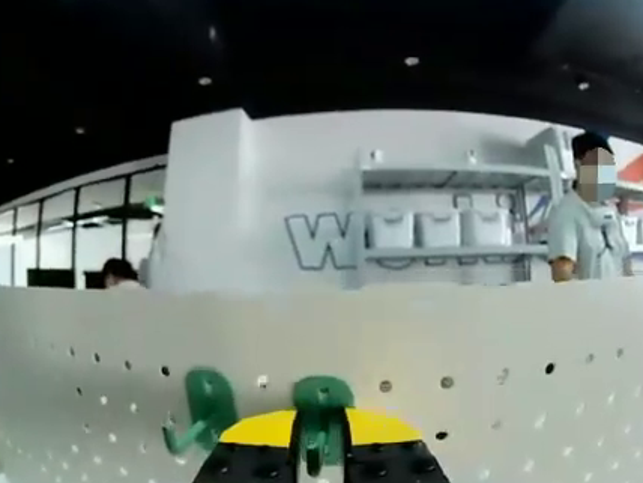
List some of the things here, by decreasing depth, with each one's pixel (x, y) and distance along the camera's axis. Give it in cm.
1. metal shelving unit: [371, 178], 219.8 cm
2. black computer monitor: [53, 280], 204.9 cm
3. white storage bin: [391, 229], 195.3 cm
4. white storage bin: [434, 229], 194.6 cm
5. white storage bin: [479, 227], 190.4 cm

